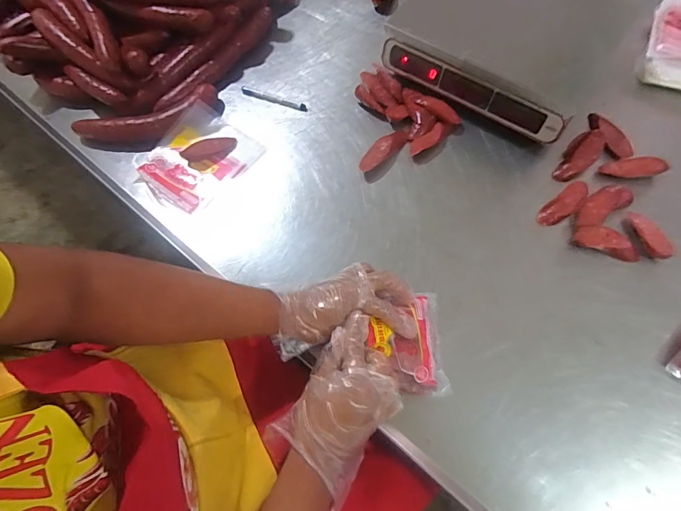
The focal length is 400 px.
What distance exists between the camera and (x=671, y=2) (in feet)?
2.486

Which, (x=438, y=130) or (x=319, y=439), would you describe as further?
(x=438, y=130)

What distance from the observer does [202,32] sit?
730mm

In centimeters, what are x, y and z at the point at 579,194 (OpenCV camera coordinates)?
(39.3, -10.1, 66.2)

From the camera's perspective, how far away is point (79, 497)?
27.9cm

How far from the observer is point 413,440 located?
53.1 centimetres

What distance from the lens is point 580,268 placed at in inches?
24.66

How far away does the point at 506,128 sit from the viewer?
0.709 metres

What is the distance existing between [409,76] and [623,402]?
623 millimetres

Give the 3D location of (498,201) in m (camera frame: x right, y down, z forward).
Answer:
(0.268, -0.092, 0.683)

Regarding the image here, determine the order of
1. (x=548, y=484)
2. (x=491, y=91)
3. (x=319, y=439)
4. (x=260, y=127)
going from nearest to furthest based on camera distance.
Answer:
1. (x=319, y=439)
2. (x=548, y=484)
3. (x=491, y=91)
4. (x=260, y=127)

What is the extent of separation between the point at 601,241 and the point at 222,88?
2.354 feet

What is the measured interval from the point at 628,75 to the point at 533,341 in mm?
563

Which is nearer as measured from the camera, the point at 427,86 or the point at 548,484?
the point at 548,484

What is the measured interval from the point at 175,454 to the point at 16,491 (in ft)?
0.493

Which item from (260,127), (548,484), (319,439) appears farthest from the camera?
(260,127)

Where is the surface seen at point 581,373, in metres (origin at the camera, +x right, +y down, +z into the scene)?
(0.335, 0.164, 0.560)

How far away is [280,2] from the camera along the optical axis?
850 mm

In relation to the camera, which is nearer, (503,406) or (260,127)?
(503,406)

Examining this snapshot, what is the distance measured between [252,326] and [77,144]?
0.529 meters

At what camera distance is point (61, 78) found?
2.450 feet

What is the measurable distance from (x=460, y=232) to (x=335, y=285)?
0.247 m

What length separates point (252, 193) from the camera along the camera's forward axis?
0.711 metres
